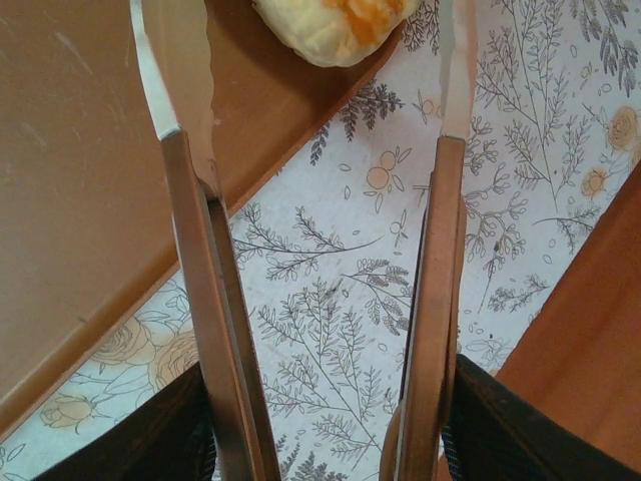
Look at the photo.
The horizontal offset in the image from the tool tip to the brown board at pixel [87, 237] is 9.4 cm to the left.
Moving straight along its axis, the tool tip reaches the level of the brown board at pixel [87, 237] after 6.5 cm.
